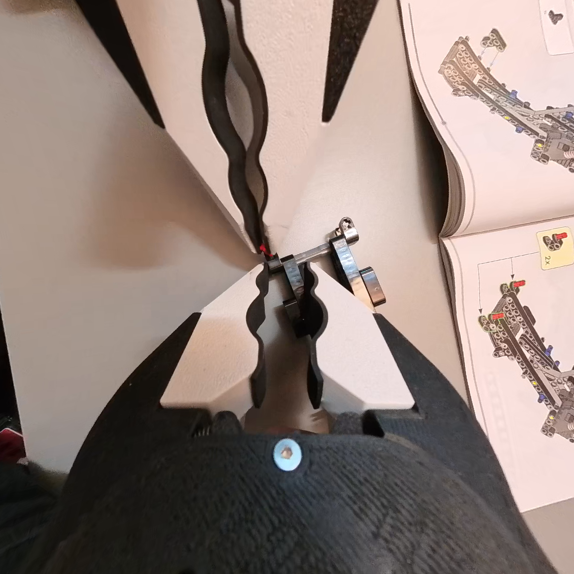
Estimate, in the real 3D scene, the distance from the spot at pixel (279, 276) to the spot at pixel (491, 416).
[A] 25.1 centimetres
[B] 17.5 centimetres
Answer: [B] 17.5 centimetres
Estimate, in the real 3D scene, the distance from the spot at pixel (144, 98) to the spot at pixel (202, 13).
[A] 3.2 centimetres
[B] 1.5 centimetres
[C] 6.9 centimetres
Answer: [A] 3.2 centimetres
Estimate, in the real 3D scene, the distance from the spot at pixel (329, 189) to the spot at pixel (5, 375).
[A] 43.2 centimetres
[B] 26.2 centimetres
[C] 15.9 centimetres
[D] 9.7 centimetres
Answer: [B] 26.2 centimetres
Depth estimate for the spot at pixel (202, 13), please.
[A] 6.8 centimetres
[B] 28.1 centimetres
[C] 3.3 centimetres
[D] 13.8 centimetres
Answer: [A] 6.8 centimetres
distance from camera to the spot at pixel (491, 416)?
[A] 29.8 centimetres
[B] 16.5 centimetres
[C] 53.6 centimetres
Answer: [B] 16.5 centimetres
